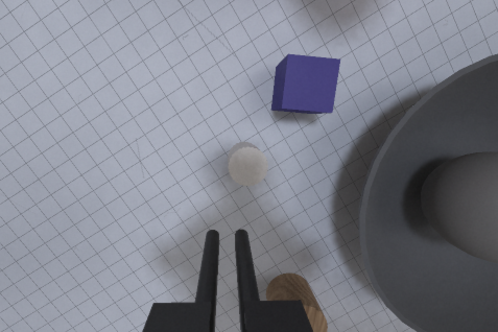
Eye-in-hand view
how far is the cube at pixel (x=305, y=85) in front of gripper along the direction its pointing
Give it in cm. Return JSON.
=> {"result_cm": 1.8}
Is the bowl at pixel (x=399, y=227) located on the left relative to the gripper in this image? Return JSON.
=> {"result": false}
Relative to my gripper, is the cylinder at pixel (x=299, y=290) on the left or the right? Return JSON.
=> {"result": "right"}
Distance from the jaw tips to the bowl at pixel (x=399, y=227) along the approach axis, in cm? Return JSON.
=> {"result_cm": 3.9}
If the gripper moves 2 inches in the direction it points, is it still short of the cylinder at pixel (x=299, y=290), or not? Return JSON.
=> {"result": false}
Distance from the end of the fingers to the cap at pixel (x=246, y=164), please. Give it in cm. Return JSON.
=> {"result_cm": 3.9}
